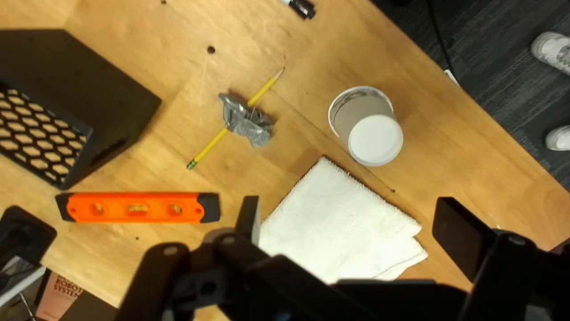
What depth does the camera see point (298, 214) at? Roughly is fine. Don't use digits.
forty-five centimetres
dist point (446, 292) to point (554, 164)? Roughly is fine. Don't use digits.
one hundred sixty-three centimetres
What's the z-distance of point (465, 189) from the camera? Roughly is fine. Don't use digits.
forty-three centimetres
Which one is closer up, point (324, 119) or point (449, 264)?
point (324, 119)
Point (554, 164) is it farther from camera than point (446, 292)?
yes
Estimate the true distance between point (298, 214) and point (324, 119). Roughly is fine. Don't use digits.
fourteen centimetres
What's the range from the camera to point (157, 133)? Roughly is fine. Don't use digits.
forty-two centimetres
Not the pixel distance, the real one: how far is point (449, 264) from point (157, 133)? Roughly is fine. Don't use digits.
forty-five centimetres
